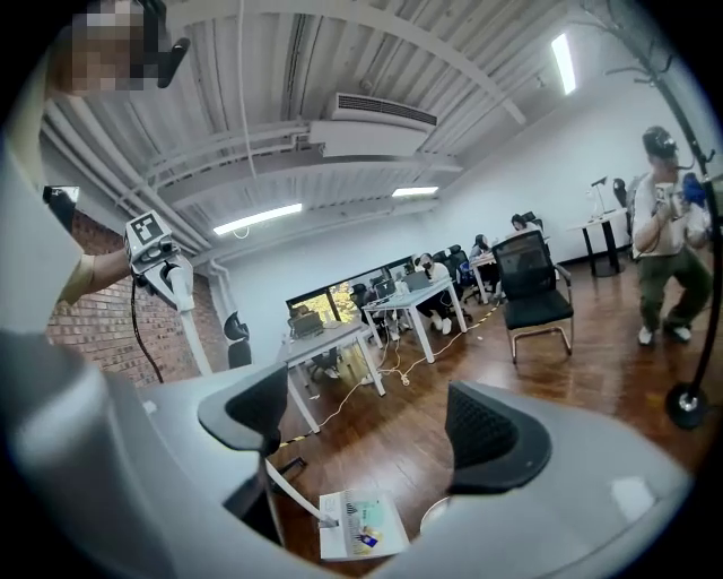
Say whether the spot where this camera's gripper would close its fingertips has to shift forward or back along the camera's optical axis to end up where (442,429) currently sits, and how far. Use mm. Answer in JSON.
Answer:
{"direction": "forward", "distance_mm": 746}

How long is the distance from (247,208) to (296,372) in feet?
9.632

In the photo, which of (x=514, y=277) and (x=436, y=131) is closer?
(x=514, y=277)

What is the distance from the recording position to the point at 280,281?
3.137m

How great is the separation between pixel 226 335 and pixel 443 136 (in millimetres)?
3829

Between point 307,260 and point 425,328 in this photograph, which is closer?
point 425,328

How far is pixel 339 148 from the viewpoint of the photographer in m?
1.609

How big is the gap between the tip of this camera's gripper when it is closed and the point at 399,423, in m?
1.394

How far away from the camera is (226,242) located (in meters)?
2.308

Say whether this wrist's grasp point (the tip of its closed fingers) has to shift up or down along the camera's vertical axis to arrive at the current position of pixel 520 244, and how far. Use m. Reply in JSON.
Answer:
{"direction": "up", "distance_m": 0.382}

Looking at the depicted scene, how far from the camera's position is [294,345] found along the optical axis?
161.7cm

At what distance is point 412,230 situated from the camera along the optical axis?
4.542 m

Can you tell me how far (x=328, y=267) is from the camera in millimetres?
3543

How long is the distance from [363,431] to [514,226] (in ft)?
10.887

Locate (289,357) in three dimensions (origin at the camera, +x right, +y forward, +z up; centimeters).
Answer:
(-59.5, 124.3, -59.7)

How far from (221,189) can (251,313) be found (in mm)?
2207

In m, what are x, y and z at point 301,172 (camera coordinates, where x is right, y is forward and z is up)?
(-0.757, 1.777, 1.327)

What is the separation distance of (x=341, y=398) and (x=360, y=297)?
1.802 metres

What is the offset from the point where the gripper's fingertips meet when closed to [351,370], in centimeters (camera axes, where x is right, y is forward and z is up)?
(-16.8, 215.3, -117.6)

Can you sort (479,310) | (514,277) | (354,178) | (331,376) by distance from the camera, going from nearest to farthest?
(514,277)
(331,376)
(479,310)
(354,178)

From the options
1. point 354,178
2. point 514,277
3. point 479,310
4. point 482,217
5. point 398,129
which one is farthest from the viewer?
point 482,217

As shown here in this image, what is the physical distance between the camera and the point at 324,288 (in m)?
3.529

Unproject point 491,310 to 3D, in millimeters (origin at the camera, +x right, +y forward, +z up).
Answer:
(1860, 2145, -397)

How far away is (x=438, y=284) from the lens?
1913mm

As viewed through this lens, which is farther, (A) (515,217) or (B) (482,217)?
(B) (482,217)

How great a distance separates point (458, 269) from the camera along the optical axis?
2.863 m

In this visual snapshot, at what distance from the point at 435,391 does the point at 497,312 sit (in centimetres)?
154.7
